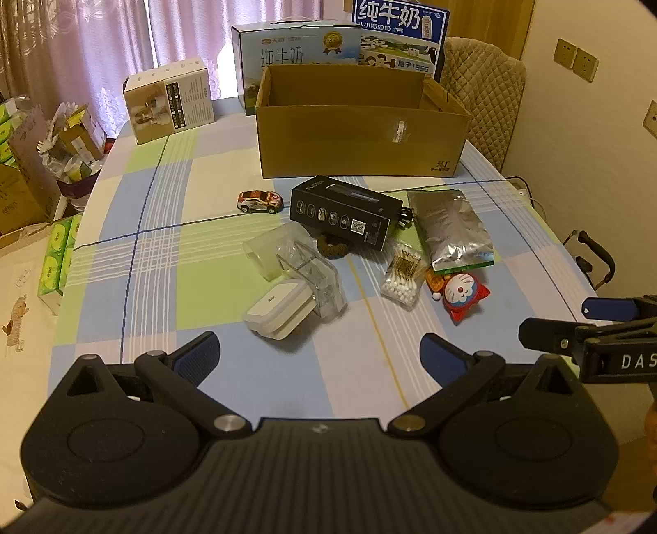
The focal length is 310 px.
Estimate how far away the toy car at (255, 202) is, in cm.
44.2
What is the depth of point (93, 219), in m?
0.407
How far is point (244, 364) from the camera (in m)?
0.289
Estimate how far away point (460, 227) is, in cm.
34.3
